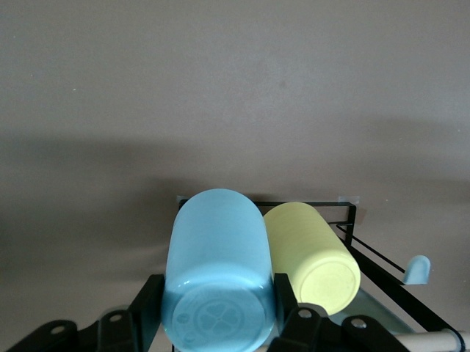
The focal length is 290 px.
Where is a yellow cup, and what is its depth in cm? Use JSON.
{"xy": [311, 253], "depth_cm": 20.9}
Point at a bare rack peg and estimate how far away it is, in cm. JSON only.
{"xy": [417, 270], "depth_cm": 25.5}
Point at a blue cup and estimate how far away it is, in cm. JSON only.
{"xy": [217, 272], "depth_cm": 12.7}
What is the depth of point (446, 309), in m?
0.469
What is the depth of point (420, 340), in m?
0.201
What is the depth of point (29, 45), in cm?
27.9
